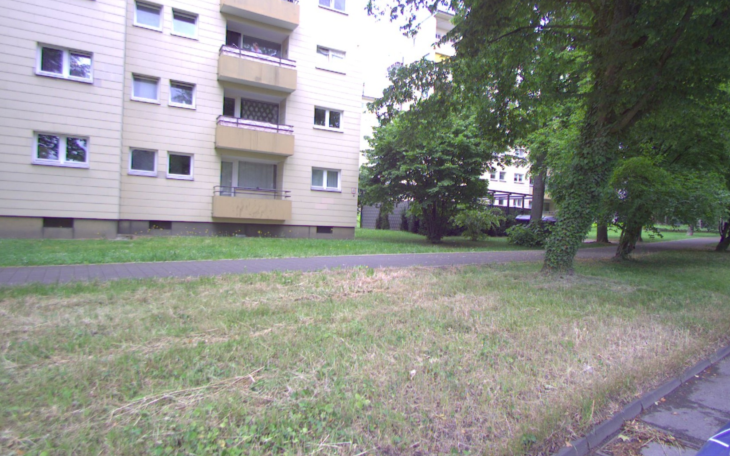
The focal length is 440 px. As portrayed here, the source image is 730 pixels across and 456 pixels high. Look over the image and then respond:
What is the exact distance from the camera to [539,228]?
19589 mm

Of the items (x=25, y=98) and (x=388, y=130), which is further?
(x=388, y=130)

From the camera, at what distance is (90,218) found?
14396 mm

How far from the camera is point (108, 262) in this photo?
918 cm

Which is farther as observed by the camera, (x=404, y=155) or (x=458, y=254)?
(x=404, y=155)

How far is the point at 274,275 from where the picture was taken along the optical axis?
8.14 metres

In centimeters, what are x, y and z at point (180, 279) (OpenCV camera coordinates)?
(-297, 80, 714)

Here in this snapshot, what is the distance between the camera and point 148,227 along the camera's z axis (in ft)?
54.5

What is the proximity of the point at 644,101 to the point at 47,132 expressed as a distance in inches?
630

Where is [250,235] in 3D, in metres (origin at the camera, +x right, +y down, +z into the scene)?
(-4.73, 0.30, 18.26)

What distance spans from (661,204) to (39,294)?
1232 centimetres

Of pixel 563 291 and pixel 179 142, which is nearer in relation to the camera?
pixel 563 291

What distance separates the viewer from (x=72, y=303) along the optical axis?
508 cm

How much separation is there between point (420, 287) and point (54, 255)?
776 cm

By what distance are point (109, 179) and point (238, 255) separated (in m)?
6.70

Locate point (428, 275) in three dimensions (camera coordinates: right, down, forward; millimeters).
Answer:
(1300, 937, 8973)

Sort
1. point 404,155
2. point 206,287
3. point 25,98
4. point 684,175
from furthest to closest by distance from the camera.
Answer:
point 404,155 → point 25,98 → point 684,175 → point 206,287

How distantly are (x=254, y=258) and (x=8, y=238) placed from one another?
758cm

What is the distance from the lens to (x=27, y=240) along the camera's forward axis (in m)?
12.4

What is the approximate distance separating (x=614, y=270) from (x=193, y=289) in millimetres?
9384

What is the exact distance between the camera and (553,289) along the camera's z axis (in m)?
7.38

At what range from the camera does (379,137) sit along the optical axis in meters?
18.5

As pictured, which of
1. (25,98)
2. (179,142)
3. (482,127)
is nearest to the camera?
(482,127)
